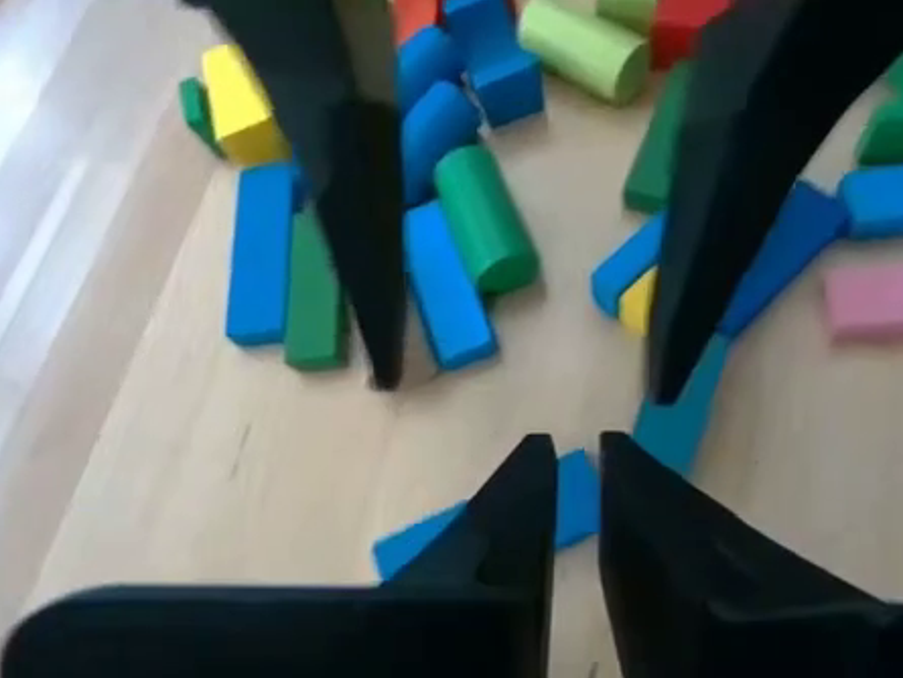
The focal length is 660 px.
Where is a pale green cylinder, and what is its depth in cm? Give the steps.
Pixel: (593, 51)
Edges: (520, 17), (645, 79)
Size in pixels = sqrt((645 - 520)^2 + (79 - 17)^2) = 140 px
Actual size ≈ 6.7 cm
Depth = focal length * actual size / size in pixels = 660 * 6.7 / 140 = 31.6 cm
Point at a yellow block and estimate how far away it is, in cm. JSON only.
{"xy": [246, 130], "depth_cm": 31.3}
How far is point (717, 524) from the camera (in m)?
0.072
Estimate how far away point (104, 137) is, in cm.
37.0
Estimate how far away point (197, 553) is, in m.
0.276
